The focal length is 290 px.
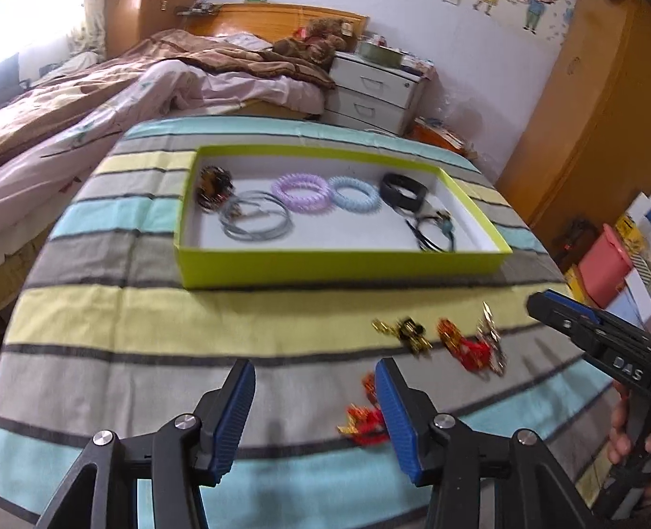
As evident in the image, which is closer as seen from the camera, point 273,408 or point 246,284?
point 273,408

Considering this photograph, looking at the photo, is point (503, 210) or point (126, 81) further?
point (126, 81)

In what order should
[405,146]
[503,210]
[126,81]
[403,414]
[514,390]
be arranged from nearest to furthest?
[403,414]
[514,390]
[503,210]
[405,146]
[126,81]

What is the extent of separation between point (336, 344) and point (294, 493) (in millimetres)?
91

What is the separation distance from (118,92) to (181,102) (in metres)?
0.264

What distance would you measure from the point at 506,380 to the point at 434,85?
165.8cm

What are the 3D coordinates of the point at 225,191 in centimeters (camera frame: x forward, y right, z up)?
(23.6, -8.5, 6.4)

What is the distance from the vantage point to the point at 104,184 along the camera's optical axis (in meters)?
0.224

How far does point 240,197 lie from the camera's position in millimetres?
225

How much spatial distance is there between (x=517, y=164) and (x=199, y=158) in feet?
5.007

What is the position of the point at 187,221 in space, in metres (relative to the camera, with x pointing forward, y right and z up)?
(0.190, -0.098, 0.032)

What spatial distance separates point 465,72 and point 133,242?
1.759 m

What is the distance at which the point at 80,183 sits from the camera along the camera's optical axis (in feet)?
1.458

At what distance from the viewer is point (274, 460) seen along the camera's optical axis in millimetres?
116

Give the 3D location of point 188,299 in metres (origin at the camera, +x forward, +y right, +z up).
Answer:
(0.165, -0.084, -0.021)

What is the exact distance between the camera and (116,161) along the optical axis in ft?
0.847

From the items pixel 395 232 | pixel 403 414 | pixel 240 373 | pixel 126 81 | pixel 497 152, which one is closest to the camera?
pixel 403 414

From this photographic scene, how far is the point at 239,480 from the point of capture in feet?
0.342

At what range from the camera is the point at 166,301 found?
160 millimetres

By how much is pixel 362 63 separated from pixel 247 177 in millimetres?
1163

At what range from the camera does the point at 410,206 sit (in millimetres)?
284

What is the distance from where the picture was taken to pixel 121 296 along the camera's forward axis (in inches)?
5.94

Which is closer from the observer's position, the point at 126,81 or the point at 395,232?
the point at 395,232
